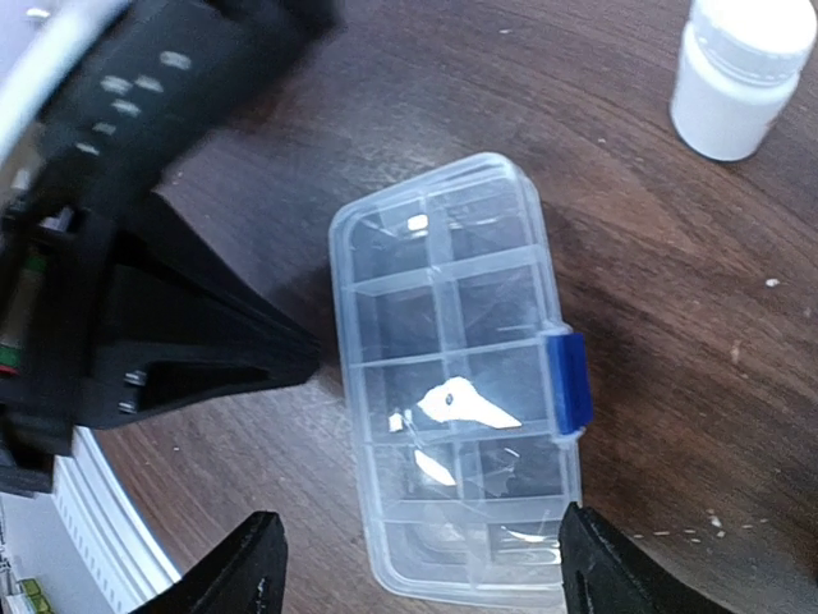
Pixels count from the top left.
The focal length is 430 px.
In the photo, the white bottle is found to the right of the gripper.
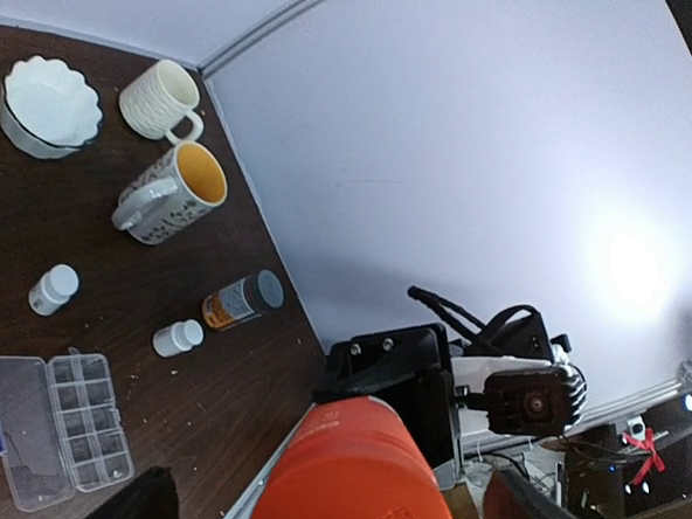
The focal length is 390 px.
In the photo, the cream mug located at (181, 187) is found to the left of the gripper.
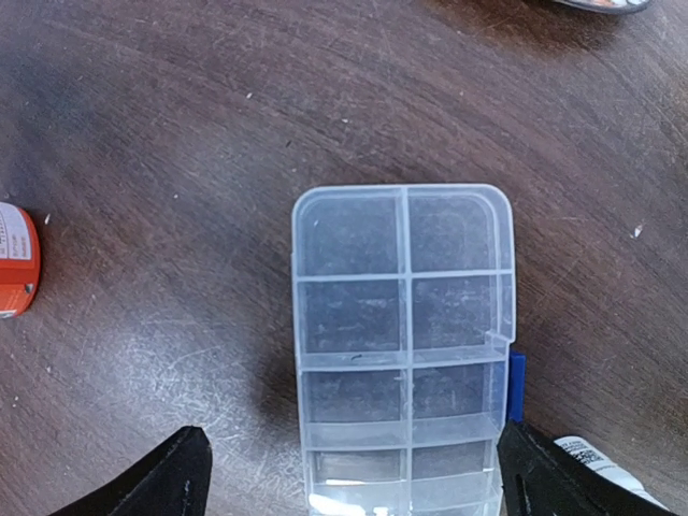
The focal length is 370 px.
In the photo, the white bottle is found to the right of the gripper.
